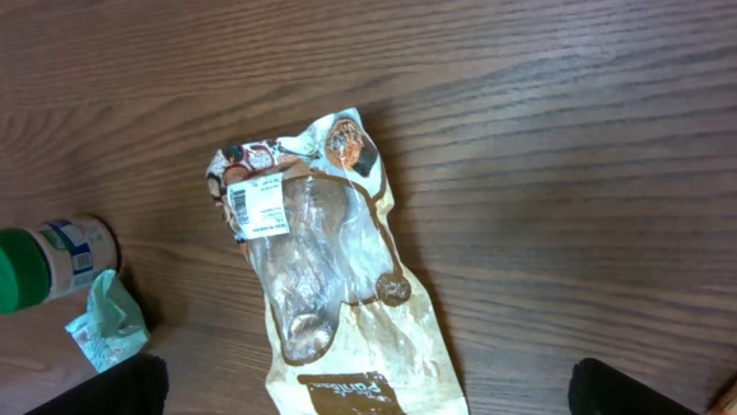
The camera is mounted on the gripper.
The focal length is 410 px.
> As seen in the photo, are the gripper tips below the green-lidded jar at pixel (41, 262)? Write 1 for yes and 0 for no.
1
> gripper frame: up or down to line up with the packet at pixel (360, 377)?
down
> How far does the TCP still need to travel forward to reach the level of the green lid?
8 inches
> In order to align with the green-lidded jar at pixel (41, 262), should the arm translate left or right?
left
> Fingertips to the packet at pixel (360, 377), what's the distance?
8 inches
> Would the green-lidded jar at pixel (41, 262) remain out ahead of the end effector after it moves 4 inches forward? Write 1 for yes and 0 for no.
1
